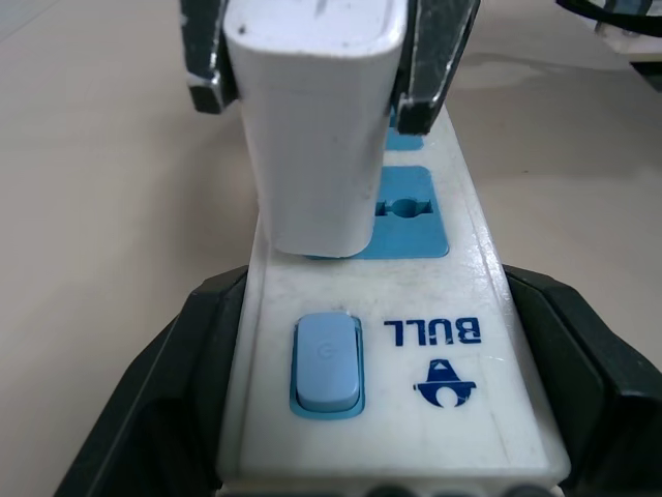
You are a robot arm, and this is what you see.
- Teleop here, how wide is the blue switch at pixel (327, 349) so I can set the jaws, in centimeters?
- 1.1 cm
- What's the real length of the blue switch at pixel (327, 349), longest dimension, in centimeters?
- 1.8 cm
